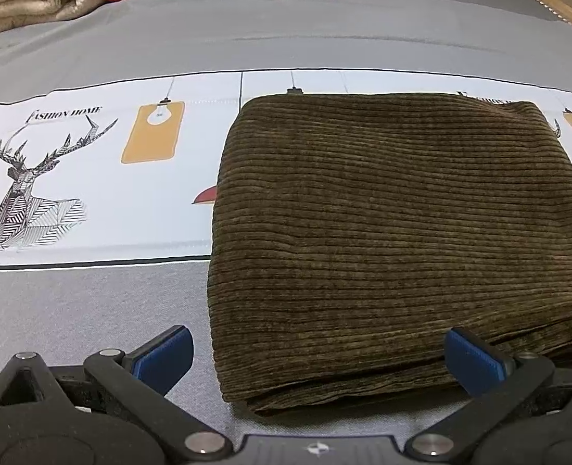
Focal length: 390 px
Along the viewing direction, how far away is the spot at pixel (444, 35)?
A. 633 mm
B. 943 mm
A

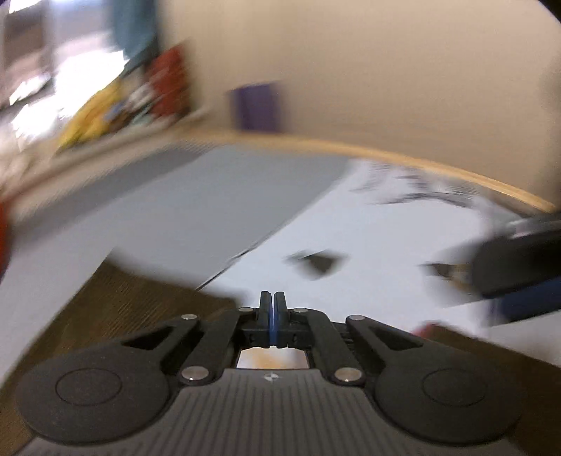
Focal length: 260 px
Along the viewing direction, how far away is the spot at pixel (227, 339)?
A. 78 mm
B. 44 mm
A

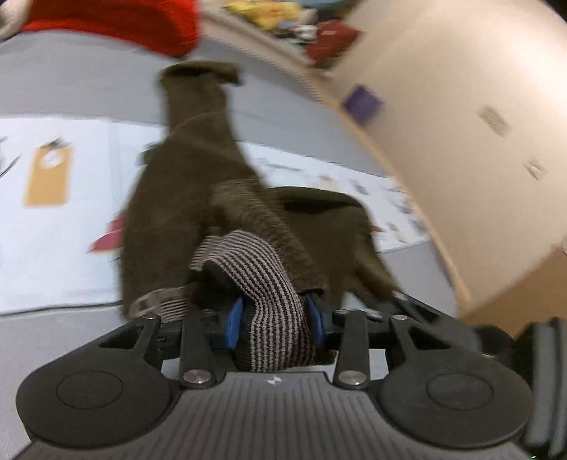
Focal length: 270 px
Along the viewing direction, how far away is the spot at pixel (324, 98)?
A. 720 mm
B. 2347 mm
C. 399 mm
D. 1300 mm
D

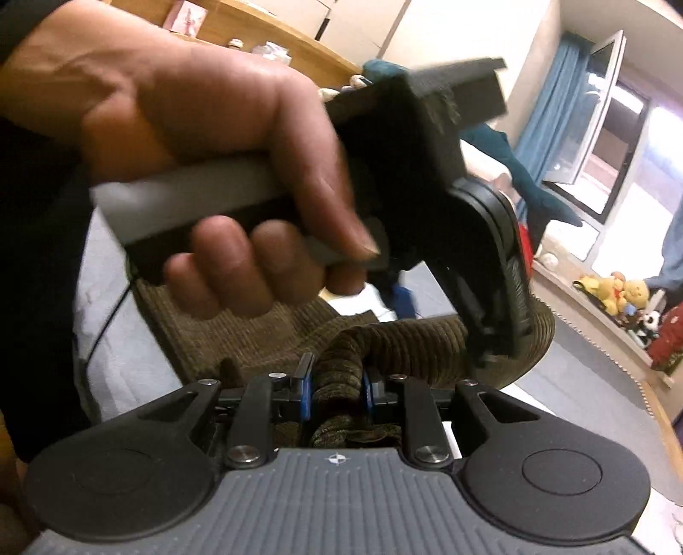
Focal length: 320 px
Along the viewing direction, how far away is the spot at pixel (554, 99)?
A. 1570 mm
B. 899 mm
A

